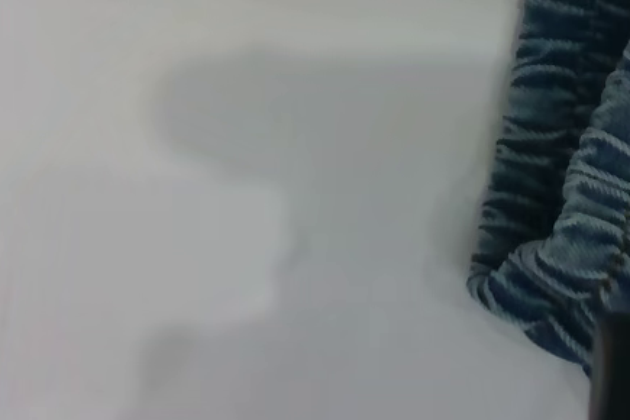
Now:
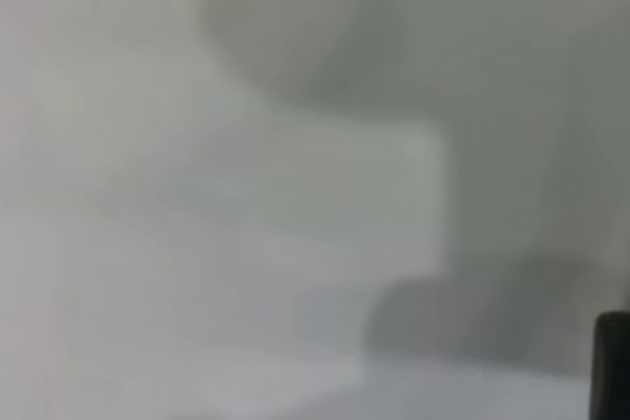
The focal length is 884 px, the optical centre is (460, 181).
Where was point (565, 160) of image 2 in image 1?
[422, 145]
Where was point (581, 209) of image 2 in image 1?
[429, 174]
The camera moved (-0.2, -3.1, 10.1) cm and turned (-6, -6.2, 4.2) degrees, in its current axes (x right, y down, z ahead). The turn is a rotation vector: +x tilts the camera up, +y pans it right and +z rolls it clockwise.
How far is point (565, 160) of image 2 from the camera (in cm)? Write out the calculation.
Match in image 1: (422, 145)
Lens distortion: small
Corrected for the turn = (422, 145) rotated by (6, 6.2, -4.2) degrees = (512, 51)
Shift in y = 51 − 160 = -109 px
Pixels from centre = 51 − 181 = -130 px
Depth = (focal length × move down − pixels from centre × move ahead) / shift = (884 × (-3.1) − (-130) × 10.1) / (-109) = (-2740.4 − (-1313)) / (-109) = -1427.4 / (-109) = 13.1 cm
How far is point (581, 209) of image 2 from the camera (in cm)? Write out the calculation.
Match in image 1: (429, 174)
Lens distortion: small
Corrected for the turn = (429, 174) rotated by (6, 6.2, -4.2) degrees = (521, 80)
Shift in y = 80 − 209 = -129 px
Pixels from centre = 80 − 181 = -101 px
Depth = (focal length × move down − pixels from centre × move ahead) / shift = (884 × (-3.1) − (-101) × 10.1) / (-129) = (-2740.4 − (-1020.1)) / (-129) = -1720.3 / (-129) = 13.3 cm
